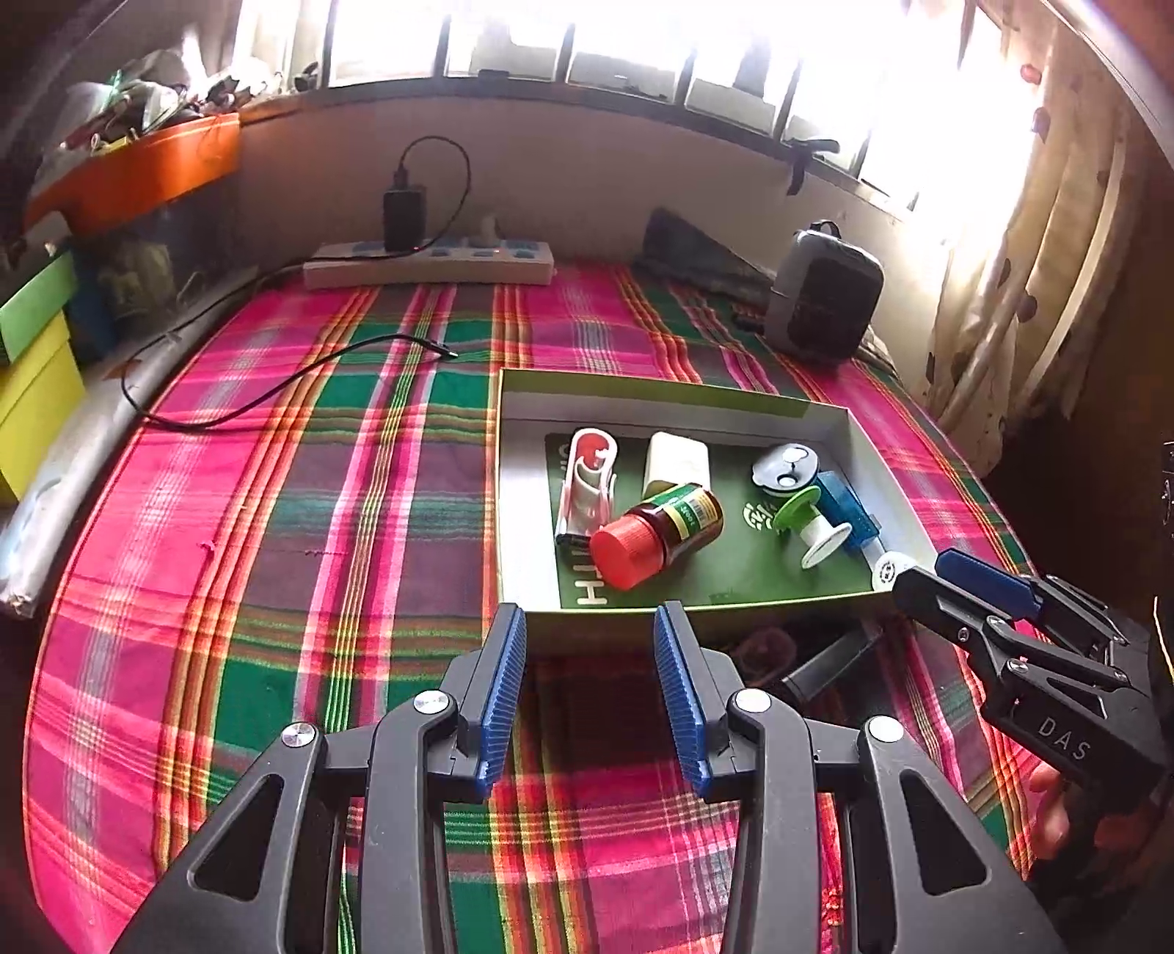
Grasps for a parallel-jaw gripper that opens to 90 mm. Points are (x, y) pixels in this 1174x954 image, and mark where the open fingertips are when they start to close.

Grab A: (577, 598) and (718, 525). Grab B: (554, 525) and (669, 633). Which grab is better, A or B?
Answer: A

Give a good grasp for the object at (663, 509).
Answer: [[644, 495], [720, 580]]

